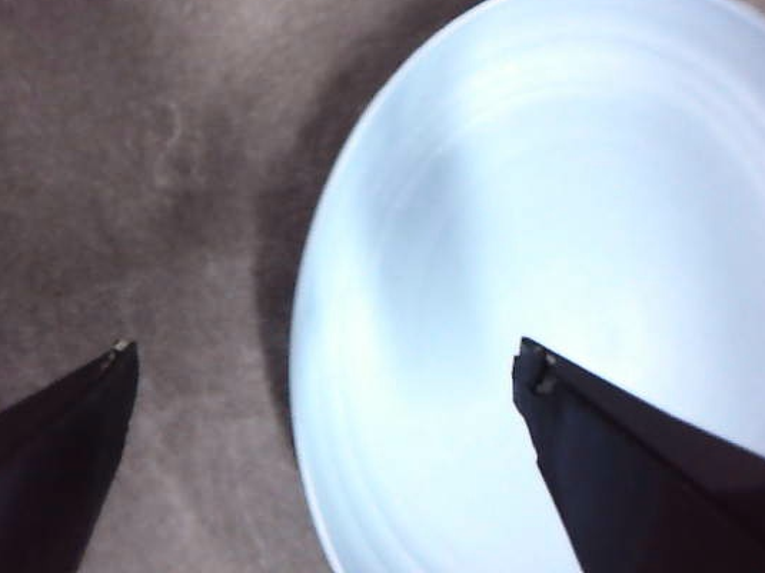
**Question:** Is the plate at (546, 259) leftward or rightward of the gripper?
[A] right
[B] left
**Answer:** [A]

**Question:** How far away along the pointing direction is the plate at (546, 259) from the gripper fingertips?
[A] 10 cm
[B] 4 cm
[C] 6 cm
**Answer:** [C]

